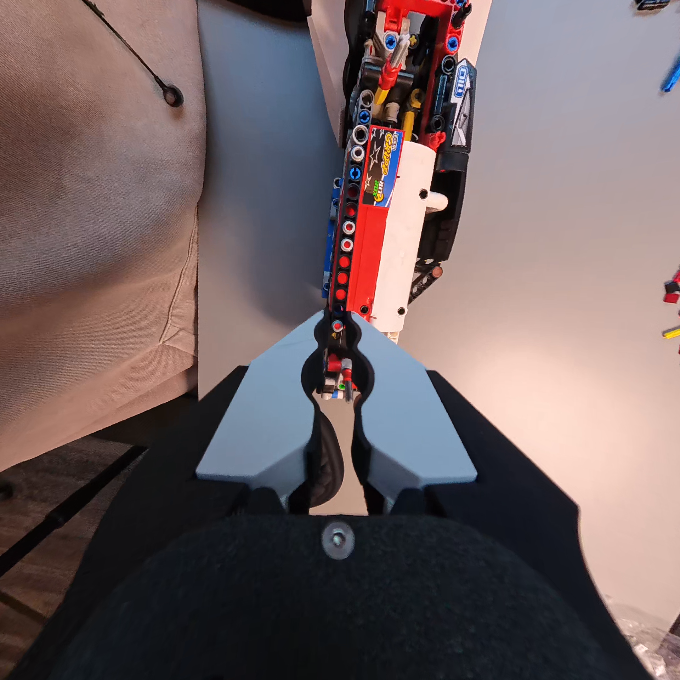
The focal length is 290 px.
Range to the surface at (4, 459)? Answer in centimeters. 18.5
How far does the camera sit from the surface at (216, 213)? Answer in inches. 10.4
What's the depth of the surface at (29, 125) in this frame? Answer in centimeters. 15.3
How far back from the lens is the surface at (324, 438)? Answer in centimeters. 29.6
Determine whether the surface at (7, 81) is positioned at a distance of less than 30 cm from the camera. yes
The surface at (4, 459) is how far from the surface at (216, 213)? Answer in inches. 9.2
